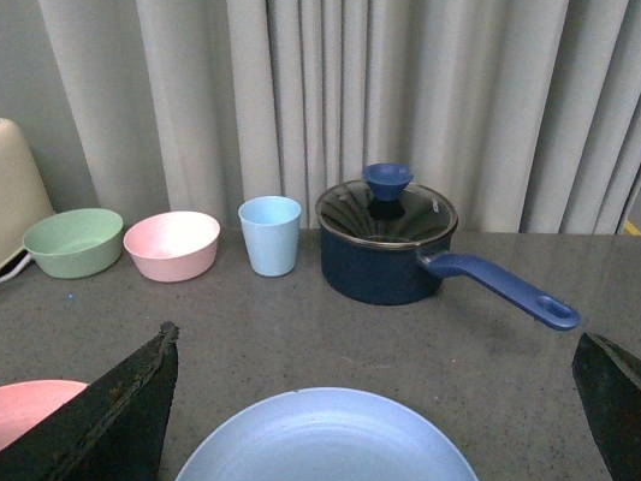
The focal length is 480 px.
(1) Estimate the vertical offset, in the gripper's own frame, from the end-effector axis to the pink plate @ [3, 420].
Solution: down: 248 mm
(2) Estimate the vertical offset, in the gripper's own frame, from the end-effector axis to the light blue plate @ [326, 461].
Solution: down: 270 mm
(3) I need to center on the light blue plate @ [326, 461]. Shift left or right?
Solution: left
(4) What's the left-right separation from the fingertips to the pink plate @ [3, 420]?
Solution: left: 274 mm
